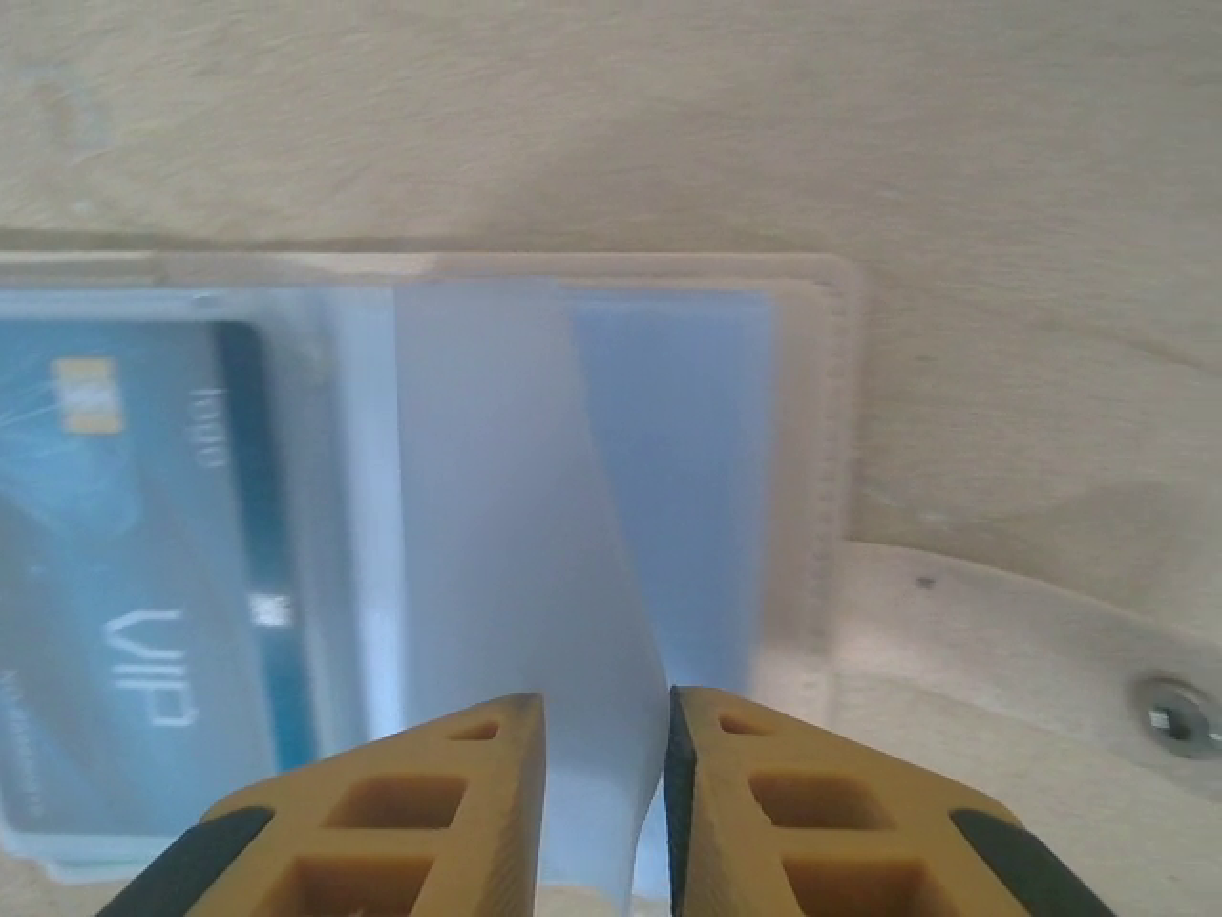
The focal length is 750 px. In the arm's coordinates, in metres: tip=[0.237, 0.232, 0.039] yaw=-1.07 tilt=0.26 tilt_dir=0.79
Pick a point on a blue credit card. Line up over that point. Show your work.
Blue credit card: at (155, 696)
Spot straight below the gripper: (622, 650)
Error right in the picture ≈ -0.078 m
Error up in the picture ≈ -0.012 m
Picture right, in the arm's axes = (cos(yaw), sin(yaw)) = (cos(-1.07), sin(-1.07)) = (0.480, -0.877)
Picture up, in the arm's axes = (-sin(yaw), cos(yaw)) = (0.877, 0.480)
Move = error right * picture right + error up * picture up = -0.078 * (0.480, -0.877) + (-0.012) * (0.877, 0.480) = (-0.048, 0.063) m
Target = tip + move = (0.237, 0.232) + (-0.048, 0.063) = (0.189, 0.295) m
Length of the move = sqrt((-0.048)^2 + 0.063^2) = 0.079 m
Lined up before moving (within 0.02 m)? 0.079 >= 0.02, so no
